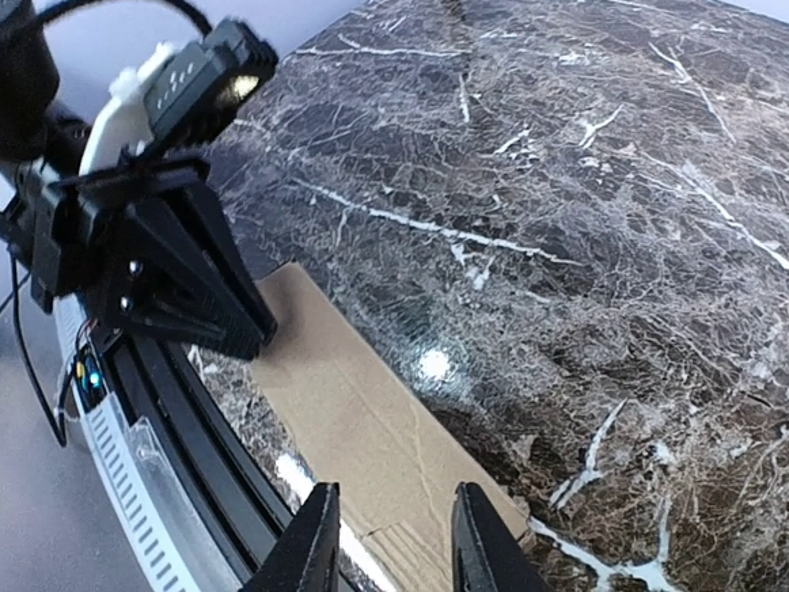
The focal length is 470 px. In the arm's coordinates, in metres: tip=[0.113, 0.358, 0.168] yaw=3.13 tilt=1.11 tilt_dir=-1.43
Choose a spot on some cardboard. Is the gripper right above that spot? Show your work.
Cardboard: at (364, 435)
Spot straight below the gripper: (486, 538)
Gap right in the image ≈ -0.034 m
Gap up in the image ≈ 0.038 m
Image right, in the arm's axes = (cos(yaw), sin(yaw)) = (cos(3.13), sin(3.13)) = (-1.000, 0.012)
Image up, in the arm's axes = (-sin(yaw), cos(yaw)) = (-0.012, -1.000)
Move = gap right × image right + gap up × image up = -0.034 × (-1.000, 0.012) + 0.038 × (-0.012, -1.000) = (0.034, -0.038) m
Target = tip + move = (0.113, 0.358) + (0.034, -0.038) = (0.147, 0.320) m
Distance to move = √(0.034² + (-0.038)²) = 0.051 m
Lined up (within 0.02 m)? 0.051 ≥ 0.02, so no
